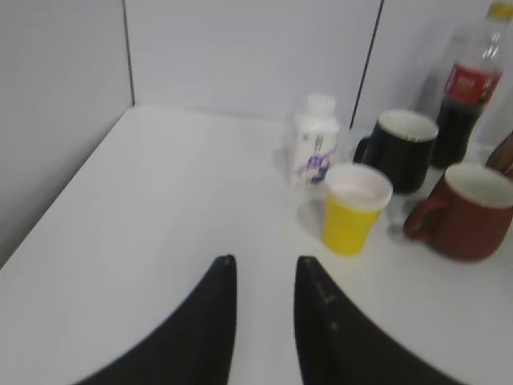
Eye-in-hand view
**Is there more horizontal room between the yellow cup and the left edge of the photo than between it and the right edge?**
yes

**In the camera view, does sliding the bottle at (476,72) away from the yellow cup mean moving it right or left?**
right

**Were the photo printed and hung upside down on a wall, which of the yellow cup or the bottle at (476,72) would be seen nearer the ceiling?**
the yellow cup

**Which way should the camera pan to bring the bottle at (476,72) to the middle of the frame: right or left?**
right

